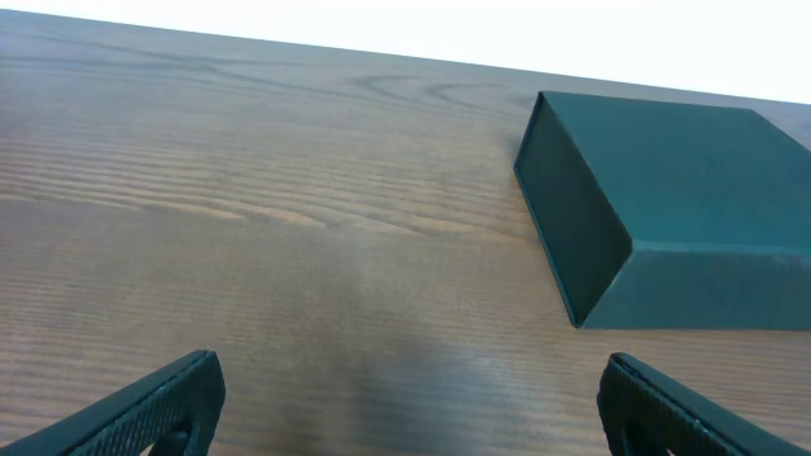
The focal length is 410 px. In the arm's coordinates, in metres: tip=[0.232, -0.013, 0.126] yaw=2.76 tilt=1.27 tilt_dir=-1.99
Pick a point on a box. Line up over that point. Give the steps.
Box: pixel (665, 184)
Going straight down, the gripper lands: below the picture
Error right in the picture ~ 0.172 m
Error up in the picture ~ 0.163 m
Picture right, in the arm's axes = (cos(yaw), sin(yaw)) = (cos(2.76), sin(2.76)) = (-0.928, 0.372)
Picture up, in the arm's axes = (-sin(yaw), cos(yaw)) = (-0.372, -0.928)
Move = error right * picture right + error up * picture up = 0.172 * (-0.928, 0.372) + 0.163 * (-0.372, -0.928) = (-0.220, -0.087) m
New position = tip + move = (0.232, -0.013) + (-0.220, -0.087) = (0.012, -0.100) m
Length of the move = sqrt((-0.220)**2 + (-0.087)**2) = 0.237 m
Lined up before moving (within 0.02 m)? 0.237 >= 0.02, so no
